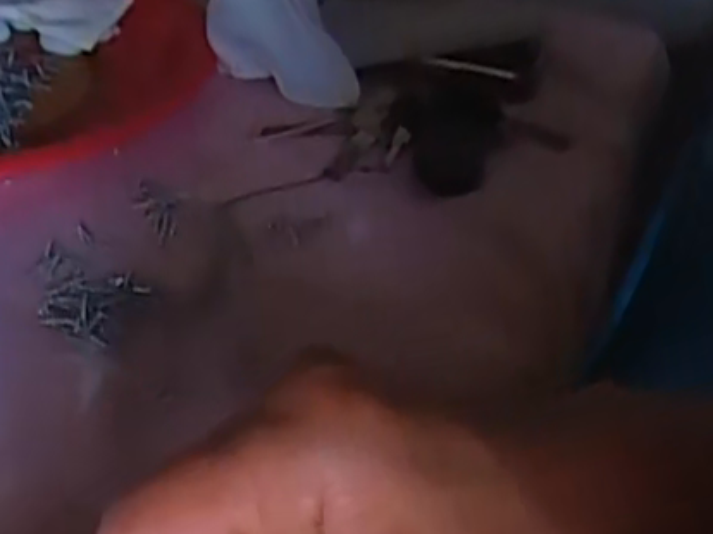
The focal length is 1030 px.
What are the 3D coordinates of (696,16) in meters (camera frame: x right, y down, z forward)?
(0.276, -0.202, 0.867)

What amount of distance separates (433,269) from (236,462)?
0.807 ft

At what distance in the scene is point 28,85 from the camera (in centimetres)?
50.6

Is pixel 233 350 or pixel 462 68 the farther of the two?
pixel 462 68

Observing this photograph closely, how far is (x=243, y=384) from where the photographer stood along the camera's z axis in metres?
0.363

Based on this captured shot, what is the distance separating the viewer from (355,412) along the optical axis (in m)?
0.194

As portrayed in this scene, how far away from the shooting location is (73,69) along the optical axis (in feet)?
1.730

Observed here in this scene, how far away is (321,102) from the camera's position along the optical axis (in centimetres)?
52.5

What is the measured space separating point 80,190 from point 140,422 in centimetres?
12.4

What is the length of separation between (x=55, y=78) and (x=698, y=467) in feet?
1.290

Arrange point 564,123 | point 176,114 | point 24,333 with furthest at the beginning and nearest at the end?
1. point 564,123
2. point 176,114
3. point 24,333

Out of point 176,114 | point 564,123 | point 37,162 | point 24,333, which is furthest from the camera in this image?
point 564,123

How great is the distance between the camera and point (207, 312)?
0.388 metres

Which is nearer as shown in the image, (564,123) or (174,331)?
(174,331)

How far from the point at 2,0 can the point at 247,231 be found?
0.215 meters

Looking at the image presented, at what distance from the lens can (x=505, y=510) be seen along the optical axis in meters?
0.197

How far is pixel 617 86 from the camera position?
58.6 cm

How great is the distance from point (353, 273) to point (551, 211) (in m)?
0.115

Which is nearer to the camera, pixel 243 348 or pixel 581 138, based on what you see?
pixel 243 348

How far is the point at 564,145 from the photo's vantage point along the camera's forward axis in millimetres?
527

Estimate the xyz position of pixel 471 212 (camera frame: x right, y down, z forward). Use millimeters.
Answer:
(52, -24, 471)

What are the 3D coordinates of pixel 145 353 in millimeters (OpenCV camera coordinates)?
(-77, 32, 372)

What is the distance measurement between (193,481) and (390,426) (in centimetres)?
3.9
